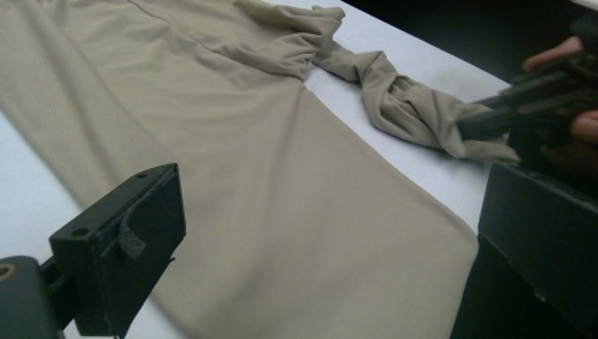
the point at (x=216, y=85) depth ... 0.26 metres
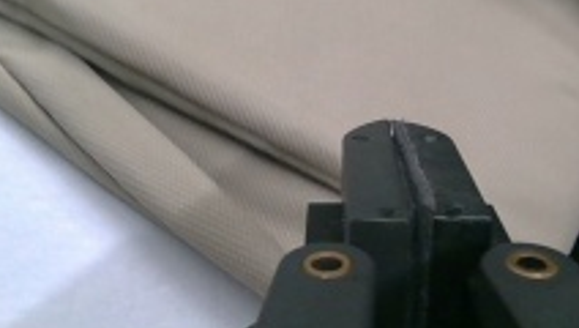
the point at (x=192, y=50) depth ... 0.15 metres
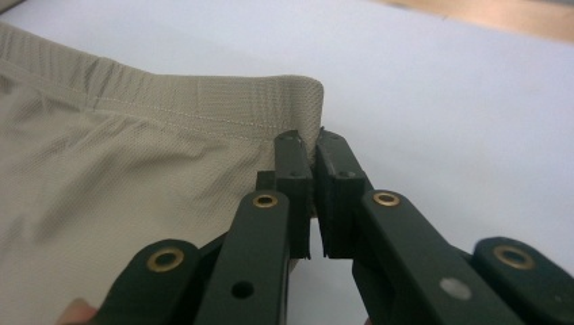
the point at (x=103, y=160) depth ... 0.18 metres
